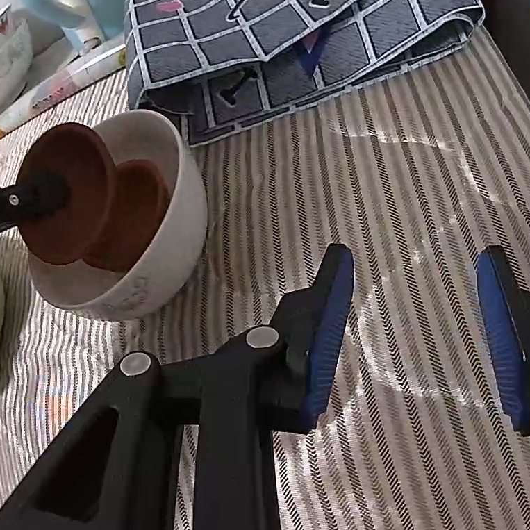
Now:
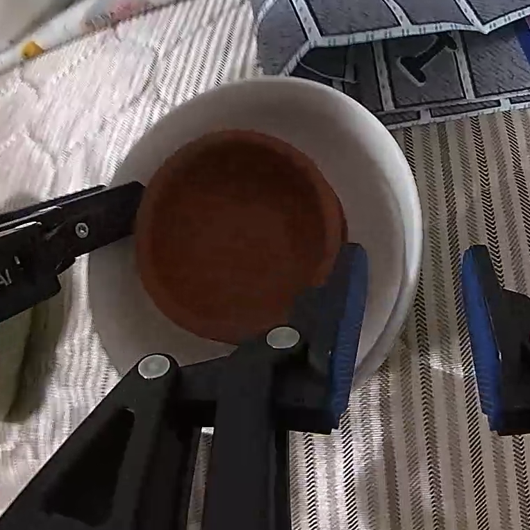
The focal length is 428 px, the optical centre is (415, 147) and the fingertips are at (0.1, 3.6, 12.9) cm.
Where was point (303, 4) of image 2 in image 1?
[145, 66]
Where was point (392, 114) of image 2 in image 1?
[215, 130]
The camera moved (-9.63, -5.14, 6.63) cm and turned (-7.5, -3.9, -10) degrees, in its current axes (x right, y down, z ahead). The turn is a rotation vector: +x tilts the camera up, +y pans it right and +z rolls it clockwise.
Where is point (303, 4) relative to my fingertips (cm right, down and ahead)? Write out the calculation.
Same point in image 1: (145, 66)
Lens distortion: too large to triangulate
Depth ≈ 16.2 cm
Right of the camera ≈ -4.5 cm
Down from the camera ≈ -5.8 cm
From the fingertips = (right, down, depth) - fingertips = (-4.5, -5.8, 16.2) - (0.1, 3.6, 12.9) = (-4.6, -9.4, 3.3) cm
Would the fingertips close on that exact spot? no
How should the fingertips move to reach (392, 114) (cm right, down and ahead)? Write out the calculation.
Same point in image 1: (215, 130)
Lens distortion: too large to triangulate
Depth ≈ 19.9 cm
Right of the camera = (x - centre x) × depth / focal length = (392 - 415) × 19.9 / 428 = -1.1 cm
Down from the camera = (y - centre y) × depth / focal length = (114 - 147) × 19.9 / 428 = -1.5 cm
From the fingertips = (right, down, depth) - fingertips = (-1.1, -1.5, 19.9) - (0.1, 3.6, 12.9) = (-1.2, -5.1, 7.0) cm
Would the fingertips close on that exact spot? no
